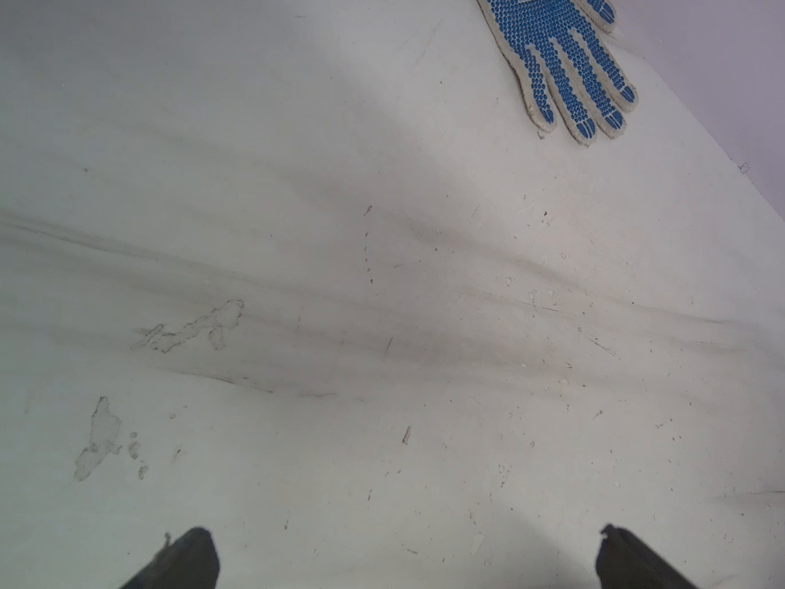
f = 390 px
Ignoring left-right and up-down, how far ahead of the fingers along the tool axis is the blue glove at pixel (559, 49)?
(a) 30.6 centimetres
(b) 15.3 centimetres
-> (a)
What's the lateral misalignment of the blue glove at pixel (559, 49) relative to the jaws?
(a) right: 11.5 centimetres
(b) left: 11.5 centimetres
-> (a)
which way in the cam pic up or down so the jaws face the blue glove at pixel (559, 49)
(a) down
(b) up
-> (b)
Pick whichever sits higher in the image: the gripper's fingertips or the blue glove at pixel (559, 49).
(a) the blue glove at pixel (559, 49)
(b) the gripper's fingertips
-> (a)
